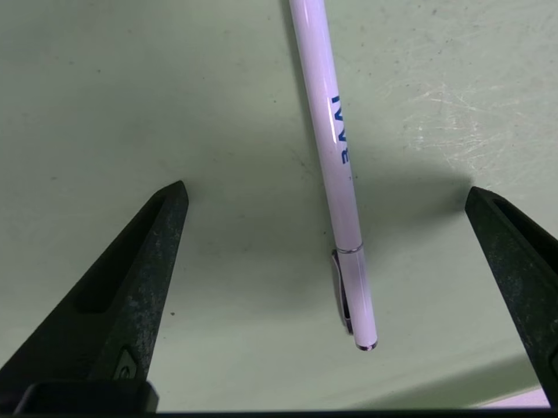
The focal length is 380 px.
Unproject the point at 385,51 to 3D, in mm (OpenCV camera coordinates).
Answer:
(29, -43, 101)

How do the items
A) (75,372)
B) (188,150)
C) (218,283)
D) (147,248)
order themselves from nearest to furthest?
(75,372)
(147,248)
(188,150)
(218,283)

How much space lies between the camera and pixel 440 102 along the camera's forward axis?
10.6 centimetres

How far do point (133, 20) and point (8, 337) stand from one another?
12.6cm

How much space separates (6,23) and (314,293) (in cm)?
11.9

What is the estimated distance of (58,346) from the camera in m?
0.067

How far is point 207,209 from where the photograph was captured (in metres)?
0.122

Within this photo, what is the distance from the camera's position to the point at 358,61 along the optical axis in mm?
102

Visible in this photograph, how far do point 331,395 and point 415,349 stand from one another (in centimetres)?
4.1

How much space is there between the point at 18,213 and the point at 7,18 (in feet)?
0.189

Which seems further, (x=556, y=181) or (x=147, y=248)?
(x=556, y=181)

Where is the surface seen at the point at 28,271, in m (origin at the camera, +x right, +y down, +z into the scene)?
(-0.086, 0.022, 0.133)

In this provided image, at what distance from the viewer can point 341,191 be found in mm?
115

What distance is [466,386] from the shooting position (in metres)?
0.154

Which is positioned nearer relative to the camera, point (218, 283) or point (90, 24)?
point (90, 24)

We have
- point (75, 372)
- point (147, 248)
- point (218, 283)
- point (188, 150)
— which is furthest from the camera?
point (218, 283)

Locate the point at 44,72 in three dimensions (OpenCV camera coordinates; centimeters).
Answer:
(-6.4, -3.7, 10.5)

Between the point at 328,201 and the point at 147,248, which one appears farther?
the point at 328,201

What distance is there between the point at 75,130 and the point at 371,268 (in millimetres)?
103

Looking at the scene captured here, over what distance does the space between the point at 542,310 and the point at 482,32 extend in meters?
0.073

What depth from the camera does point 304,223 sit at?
0.123m

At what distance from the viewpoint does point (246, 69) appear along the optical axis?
0.103m

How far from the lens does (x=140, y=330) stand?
8.3 centimetres
